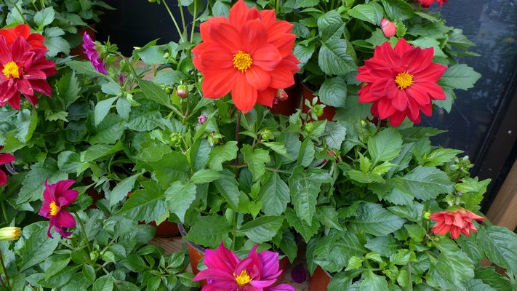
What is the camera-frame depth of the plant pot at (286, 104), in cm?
93.5
